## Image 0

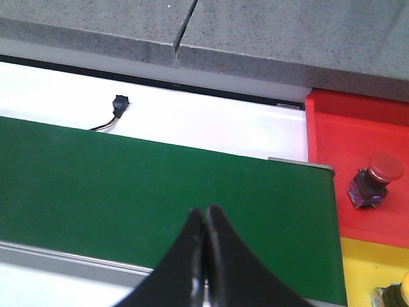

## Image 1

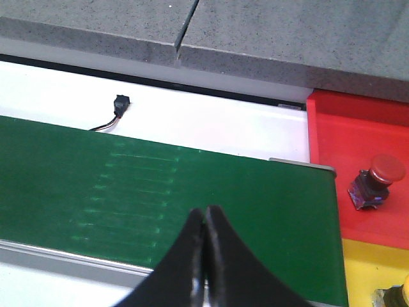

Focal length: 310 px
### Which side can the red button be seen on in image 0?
right

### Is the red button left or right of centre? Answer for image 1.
right

